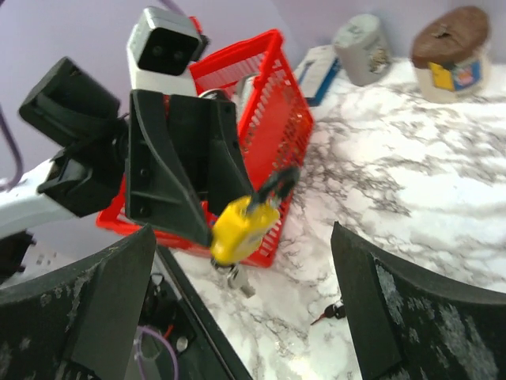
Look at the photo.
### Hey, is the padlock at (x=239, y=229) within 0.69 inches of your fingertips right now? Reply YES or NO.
NO

